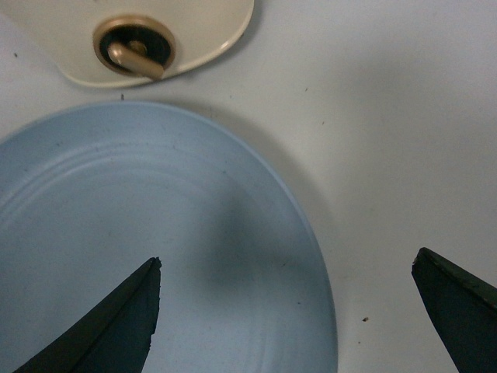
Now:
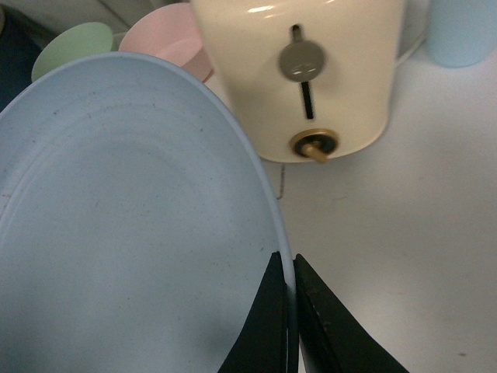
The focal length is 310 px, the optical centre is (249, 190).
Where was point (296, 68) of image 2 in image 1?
out of view
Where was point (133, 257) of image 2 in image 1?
out of view
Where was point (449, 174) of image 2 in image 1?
[343, 82]
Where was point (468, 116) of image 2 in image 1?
[364, 2]
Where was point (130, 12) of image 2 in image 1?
out of view
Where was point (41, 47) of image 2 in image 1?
out of view
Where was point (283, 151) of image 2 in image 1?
[98, 67]
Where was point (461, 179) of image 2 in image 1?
[358, 87]
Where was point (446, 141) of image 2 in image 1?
[338, 37]
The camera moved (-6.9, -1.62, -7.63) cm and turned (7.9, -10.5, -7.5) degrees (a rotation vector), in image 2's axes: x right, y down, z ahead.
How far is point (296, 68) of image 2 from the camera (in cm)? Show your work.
In image 1: out of view, so can't triangulate
Depth by eye ≈ 15.5 cm
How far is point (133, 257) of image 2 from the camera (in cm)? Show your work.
In image 1: out of view, so can't triangulate
Depth by eye ≈ 14.0 cm
